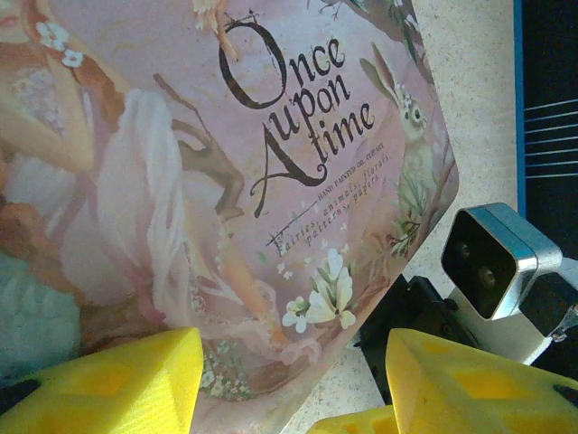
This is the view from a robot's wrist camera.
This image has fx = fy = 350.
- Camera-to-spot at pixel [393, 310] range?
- ~9 inches
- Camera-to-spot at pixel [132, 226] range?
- ~3 inches
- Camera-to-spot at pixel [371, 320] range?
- ~9 inches
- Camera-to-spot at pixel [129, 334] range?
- ~3 inches
